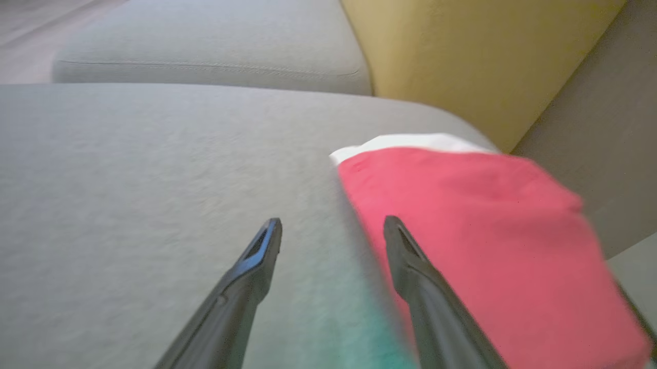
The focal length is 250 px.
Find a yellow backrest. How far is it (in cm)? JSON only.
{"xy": [478, 58], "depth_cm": 37.4}
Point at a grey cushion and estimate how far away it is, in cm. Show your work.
Pixel: (279, 44)
Endpoints: (76, 35), (359, 47)
Span in the image = √((359 − 76)² + (47 − 35)²) = 283 px
True span ≈ 50.3 cm
Distance = focal length × true span ÷ span in the image = 250 × 50.3 ÷ 283 = 44.4 cm
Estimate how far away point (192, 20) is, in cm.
44.5
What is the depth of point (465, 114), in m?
0.45
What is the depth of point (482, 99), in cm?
42.6
